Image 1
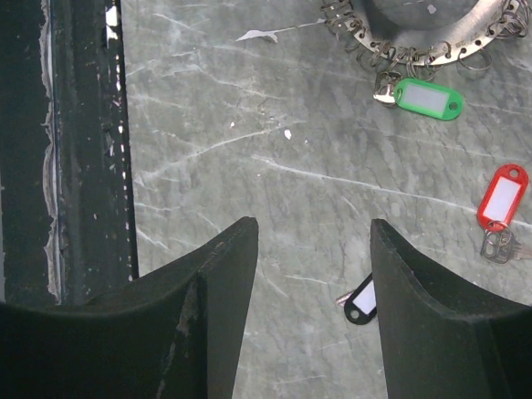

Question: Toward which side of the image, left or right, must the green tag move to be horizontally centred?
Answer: Left.

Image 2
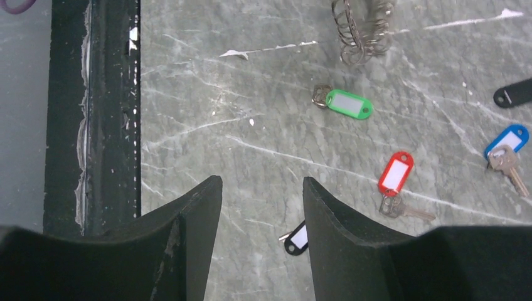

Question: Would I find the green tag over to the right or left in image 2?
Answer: Right.

